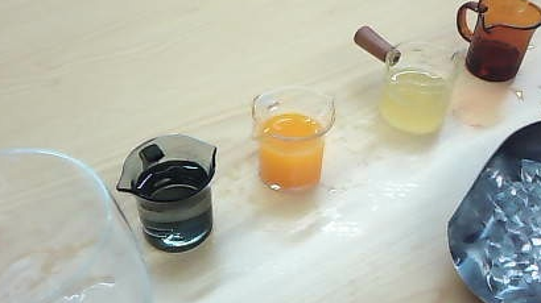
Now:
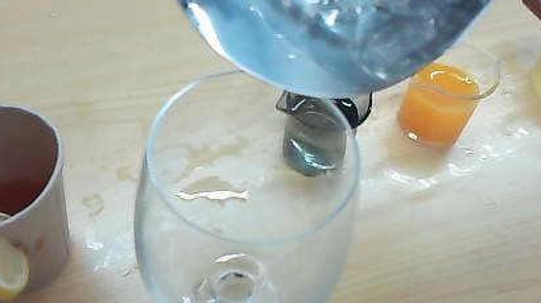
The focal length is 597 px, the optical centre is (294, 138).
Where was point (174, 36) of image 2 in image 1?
[25, 143]
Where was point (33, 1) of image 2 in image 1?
out of view
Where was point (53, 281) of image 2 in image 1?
out of view
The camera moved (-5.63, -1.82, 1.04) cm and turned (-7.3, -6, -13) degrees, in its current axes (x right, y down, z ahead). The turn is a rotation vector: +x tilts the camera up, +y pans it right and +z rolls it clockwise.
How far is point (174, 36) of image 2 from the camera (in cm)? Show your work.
Match in image 1: (25, 143)
Lens distortion: small
With the camera's turn undone = (25, 143) rotated by (7.3, 6, 13) degrees = (108, 16)
Disparity in x = 108 - 174 = -66 px
Pixels from centre = 108 - 294 = -186 px
Depth = (focal length · move right - pixels from centre · move ahead) / disparity = (597 · (-5.63) - (-186) · 1.04) / (-66) = (-3361.11 - (-193.44)) / (-66) = -3167.67 / (-66) = 48.0 cm
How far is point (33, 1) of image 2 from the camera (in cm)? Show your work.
Match in image 1: out of view, so can't triangulate
Estimated depth ≈ 48.6 cm
